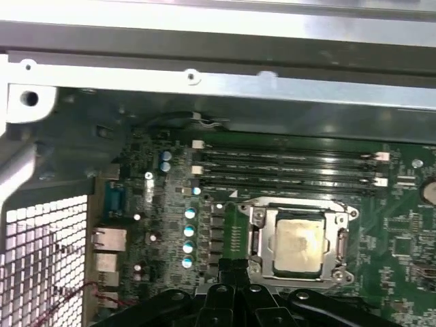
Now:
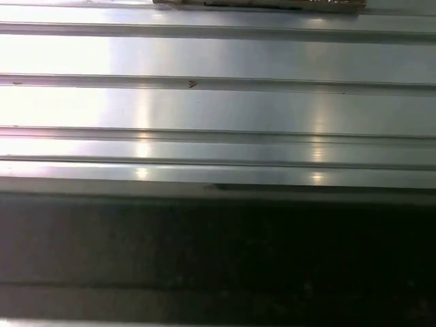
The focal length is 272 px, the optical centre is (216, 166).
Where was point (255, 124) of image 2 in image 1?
hidden
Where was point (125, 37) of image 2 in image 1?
[232, 10]
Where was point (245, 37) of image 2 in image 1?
[328, 14]
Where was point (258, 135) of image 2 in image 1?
hidden
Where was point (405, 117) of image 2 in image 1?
out of view
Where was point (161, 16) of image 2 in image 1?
out of view
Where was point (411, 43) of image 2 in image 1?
out of view
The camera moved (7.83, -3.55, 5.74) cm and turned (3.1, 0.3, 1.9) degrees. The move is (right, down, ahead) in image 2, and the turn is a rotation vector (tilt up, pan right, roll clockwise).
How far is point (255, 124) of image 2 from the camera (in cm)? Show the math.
Match in image 1: hidden, so can't triangulate
Estimated depth ≈ 20.7 cm
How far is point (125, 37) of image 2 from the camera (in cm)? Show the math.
Match in image 1: (232, 10)
Lens distortion: small
With the camera's turn undone = (232, 10) rotated by (-3.1, -0.3, -1.9) degrees = (225, 29)
Disparity in x = 225 - 125 = 100 px
Pixels from centre = 225 - 216 = 9 px
Depth = (focal length · move right - pixels from centre · move ahead) / disparity = (272 · 7.83 - 9 · 5.74) / 100 = (2129.76 - 51.66) / 100 = 2078.1 / 100 = 20.8 cm
